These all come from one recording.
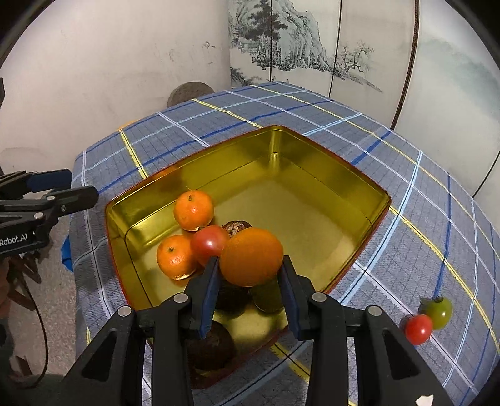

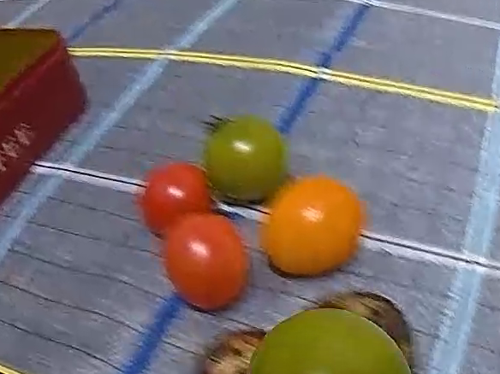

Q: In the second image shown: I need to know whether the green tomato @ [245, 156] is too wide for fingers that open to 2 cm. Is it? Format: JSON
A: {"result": true}
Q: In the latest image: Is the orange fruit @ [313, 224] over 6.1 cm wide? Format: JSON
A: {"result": false}
